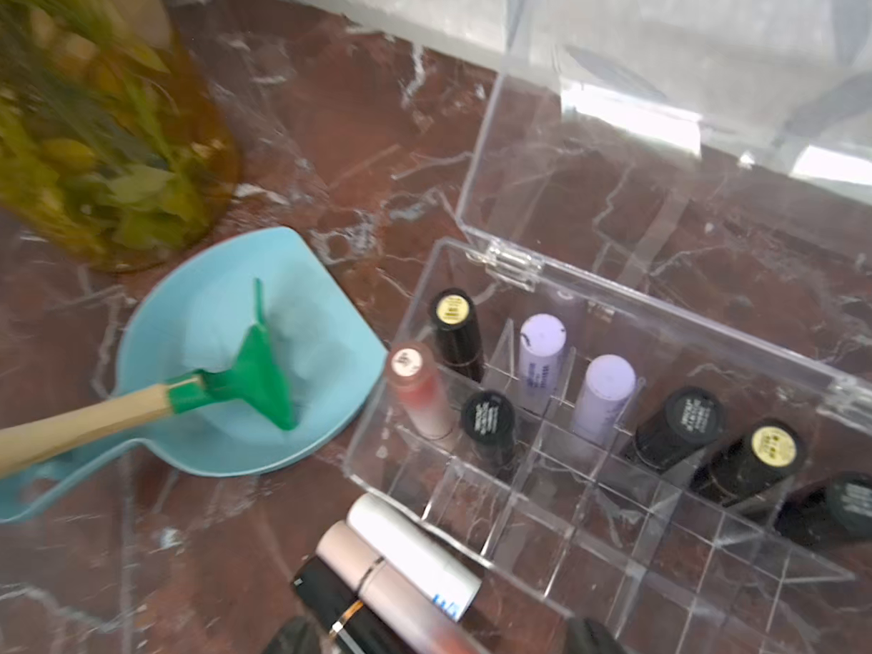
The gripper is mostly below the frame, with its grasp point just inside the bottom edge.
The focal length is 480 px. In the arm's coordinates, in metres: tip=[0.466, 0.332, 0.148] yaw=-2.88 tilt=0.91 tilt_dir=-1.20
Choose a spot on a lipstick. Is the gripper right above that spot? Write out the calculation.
Lipstick: at (390, 595)
Where the gripper would land: (485, 620)
Gap right in the picture ≈ -0.041 m
Gap up in the picture ≈ 0.009 m
Picture right, in the arm's axes = (cos(yaw), sin(yaw)) = (cos(-2.88), sin(-2.88)) = (-0.966, -0.259)
Picture up, in the arm's axes = (-sin(yaw), cos(yaw)) = (0.259, -0.966)
Move = gap right × picture right + gap up × picture up = -0.041 × (-0.966, -0.259) + 0.009 × (0.259, -0.966) = (0.042, 0.002) m
New position = tip + move = (0.466, 0.332) + (0.042, 0.002) = (0.508, 0.334) m
Distance to move = √(0.042² + 0.002²) = 0.042 m
Lined up (within 0.02 m)? 0.042 ≥ 0.02, so no
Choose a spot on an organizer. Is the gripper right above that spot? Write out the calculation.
Organizer: at (780, 249)
Where the gripper would land: (485, 620)
Gap right in the picture ≈ 0.173 m
Gap up in the picture ≈ 0.176 m
Picture right, in the arm's axes = (cos(yaw), sin(yaw)) = (cos(-2.88), sin(-2.88)) = (-0.966, -0.259)
Picture up, in the arm's axes = (-sin(yaw), cos(yaw)) = (0.259, -0.966)
Move = gap right × picture right + gap up × picture up = 0.173 × (-0.966, -0.259) + 0.176 × (0.259, -0.966) = (-0.122, -0.215) m
New position = tip + move = (0.466, 0.332) + (-0.122, -0.215) = (0.344, 0.117) m
Distance to move = √((-0.122)² + (-0.215)²) = 0.247 m
Lined up (within 0.02 m)? 0.247 ≥ 0.02, so no
